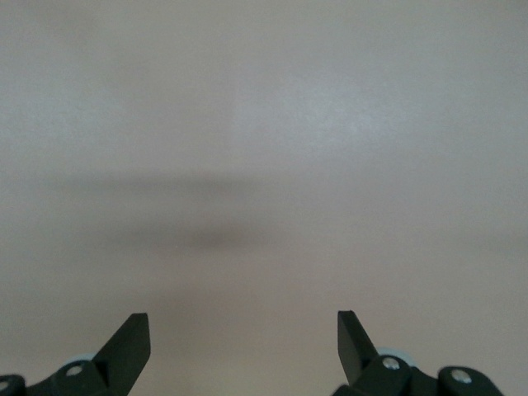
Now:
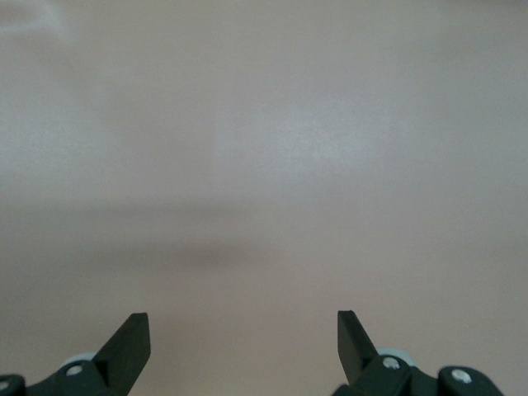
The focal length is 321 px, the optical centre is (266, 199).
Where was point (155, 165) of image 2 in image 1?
[165, 136]
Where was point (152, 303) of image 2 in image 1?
[162, 290]
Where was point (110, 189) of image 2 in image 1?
[115, 162]
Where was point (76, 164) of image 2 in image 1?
[76, 134]
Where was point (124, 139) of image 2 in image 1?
[129, 105]
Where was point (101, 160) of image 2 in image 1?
[104, 129]
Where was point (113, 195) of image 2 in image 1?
[118, 170]
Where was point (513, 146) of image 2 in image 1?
out of view
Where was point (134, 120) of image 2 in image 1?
[140, 82]
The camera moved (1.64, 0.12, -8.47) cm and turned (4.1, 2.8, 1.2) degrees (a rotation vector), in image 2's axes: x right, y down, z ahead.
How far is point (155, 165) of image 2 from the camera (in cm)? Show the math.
In image 1: (165, 136)
Lens distortion: small
Without the rotation = (165, 136) rotated by (-4.1, -2.8, -1.2) degrees = (148, 161)
Shift in x = 148 - 155 = -7 px, too small to triangulate
Depth ≈ 62.3 cm
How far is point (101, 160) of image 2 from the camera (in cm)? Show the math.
In image 1: (104, 129)
Lens distortion: small
Without the rotation = (104, 129) rotated by (-4.1, -2.8, -1.2) degrees = (85, 155)
Shift in x = 85 - 101 = -16 px
Pixels from centre = 85 - 266 = -181 px
Depth = (focal length · move right - pixels from centre · move ahead) / shift = (321 · 1.64 - (-181) · (-8.47)) / (-16) = (526.44 - 1533.07) / (-16) = -1006.63 / (-16) = 62.9 cm
